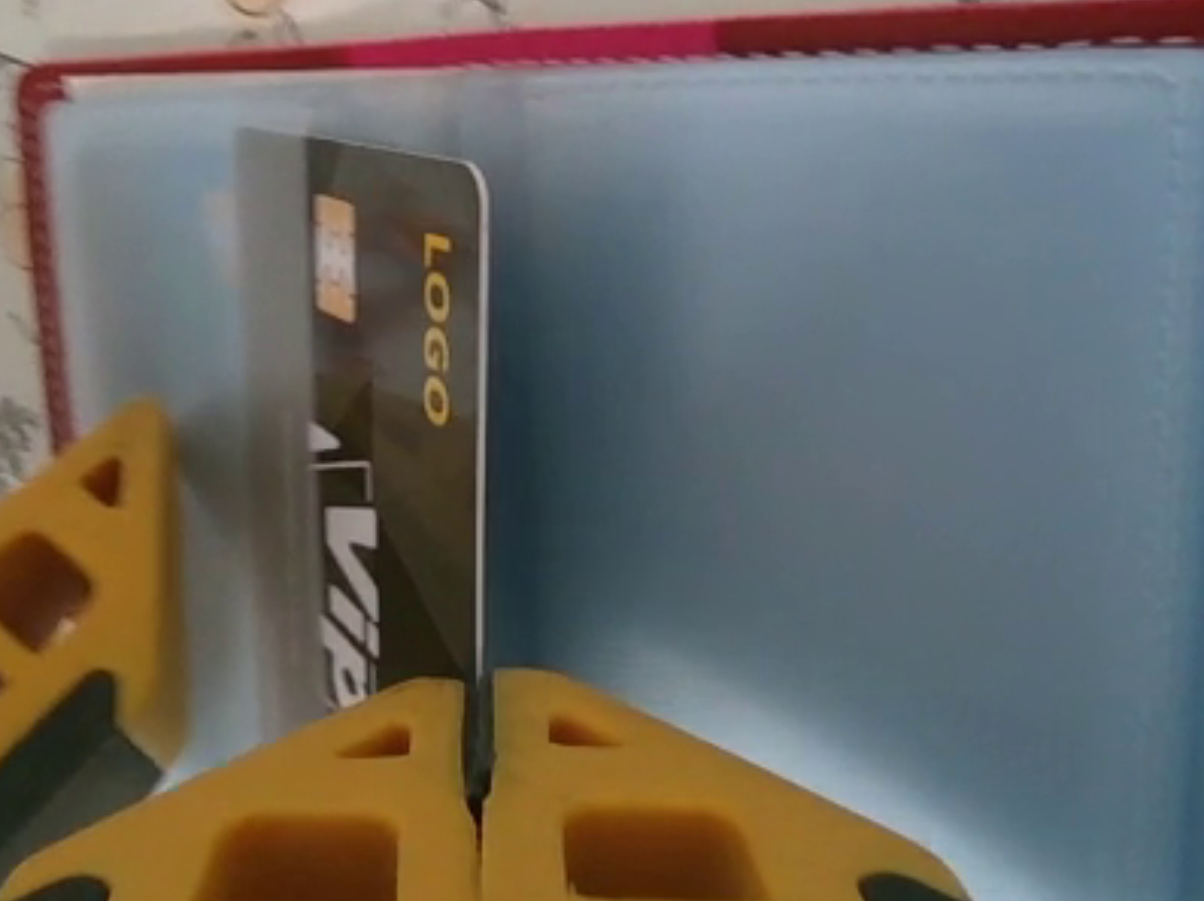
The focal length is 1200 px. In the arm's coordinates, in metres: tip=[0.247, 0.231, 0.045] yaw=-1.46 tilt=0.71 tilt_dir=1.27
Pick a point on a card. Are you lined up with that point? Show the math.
Card: pixel (395, 432)
Going straight down, the gripper lands at: (645, 624)
Offset right in the picture ≈ -0.015 m
Offset up in the picture ≈ 0.021 m
Picture right, in the arm's axes = (cos(yaw), sin(yaw)) = (cos(-1.46), sin(-1.46)) = (0.111, -0.994)
Picture up, in the arm's axes = (-sin(yaw), cos(yaw)) = (0.994, 0.111)
Move = offset right × picture right + offset up × picture up = -0.015 × (0.111, -0.994) + 0.021 × (0.994, 0.111) = (0.019, 0.017) m
Target = tip + move = (0.247, 0.231) + (0.019, 0.017) = (0.266, 0.248) m
Length of the move = √(0.019² + 0.017²) = 0.025 m
Lined up (within 0.02 m)? 0.025 ≥ 0.02, so no
